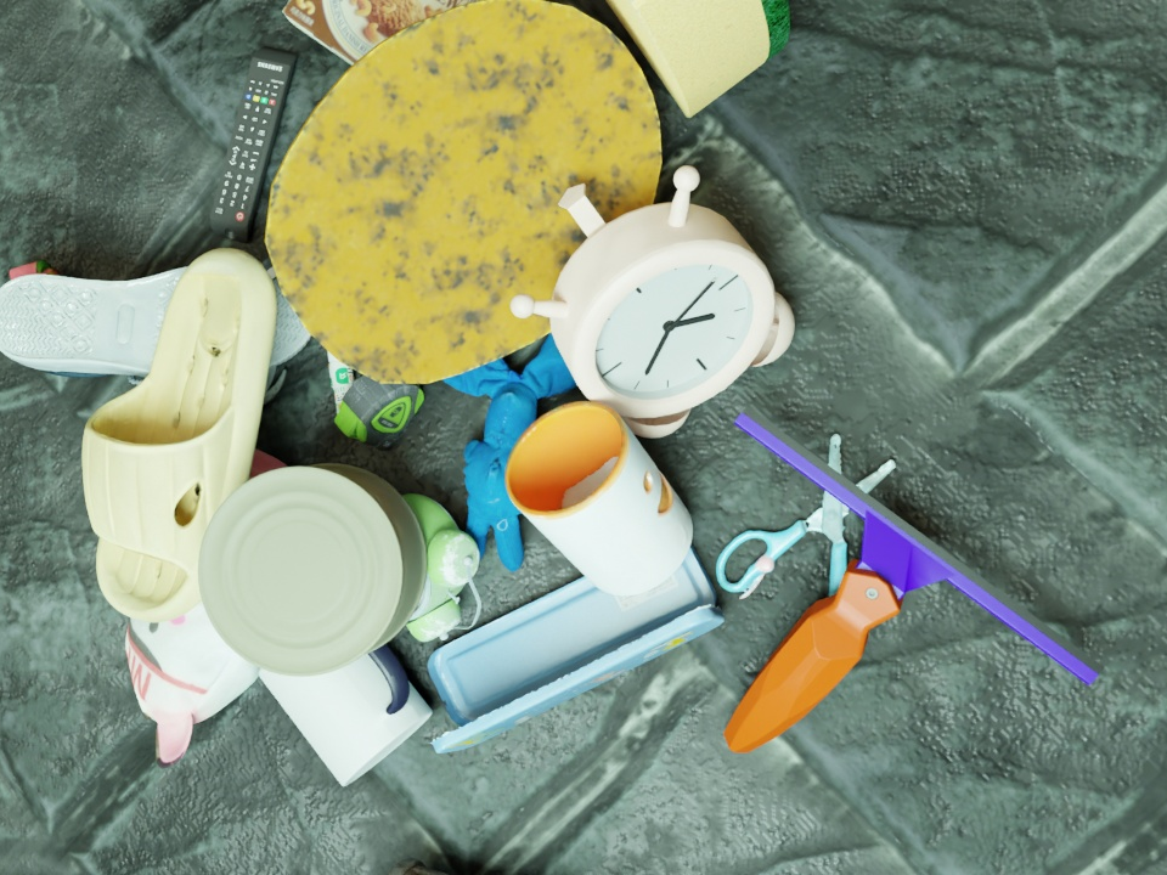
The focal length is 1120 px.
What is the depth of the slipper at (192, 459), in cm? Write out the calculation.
Edge pixels: (253, 256), (112, 607)
Physical size parallel to the image plane: about 24.8 cm
Size in the image = sqrt((253 - 112)^2 + (607 - 256)^2) = 378 px
Distance from the camera = focal length * physical size / size in the image = 1120 * 24.8 / 378 = 73.5 cm
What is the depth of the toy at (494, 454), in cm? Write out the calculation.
Edge pixels: (486, 363), (518, 569)
Physical size parallel to the image plane: about 14.1 cm
Size in the image = sqrt((518 - 486)^2 + (569 - 363)^2) = 208 px
Distance from the camera = focal length * physical size / size in the image = 1120 * 14.1 / 208 = 75.9 cm
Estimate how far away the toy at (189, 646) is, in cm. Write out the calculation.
Edge pixels: (259, 450), (161, 764)
Physical size parallel to the image plane: about 23.6 cm
Size in the image = sqrt((259 - 161)^2 + (764 - 450)^2) = 329 px
Distance from the camera = focal length * physical size / size in the image = 1120 * 23.6 / 329 = 80.3 cm
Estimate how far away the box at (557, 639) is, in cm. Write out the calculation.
Edge pixels: (432, 744), (716, 606)
Physical size parallel to the image plane: about 20.8 cm
Size in the image = sqrt((716 - 432)^2 + (744 - 606)^2) = 316 px
Distance from the camera = focal length * physical size / size in the image = 1120 * 20.8 / 316 = 73.7 cm
